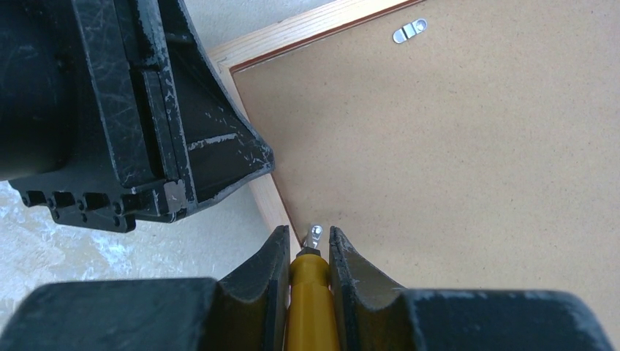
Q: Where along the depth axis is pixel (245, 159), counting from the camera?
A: 0.163 m
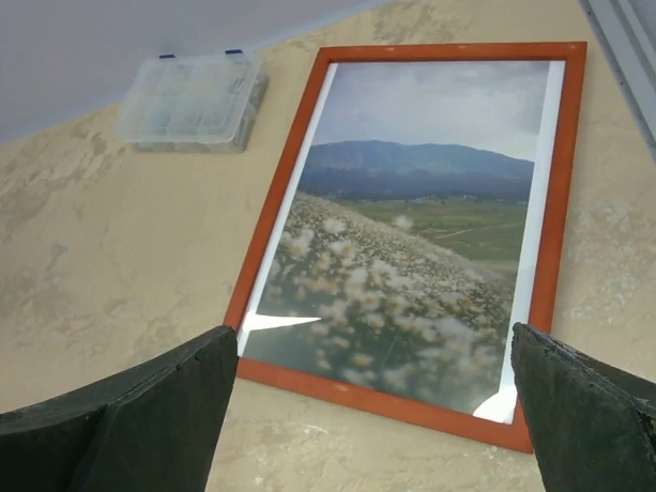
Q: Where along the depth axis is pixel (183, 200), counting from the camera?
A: 0.642 m
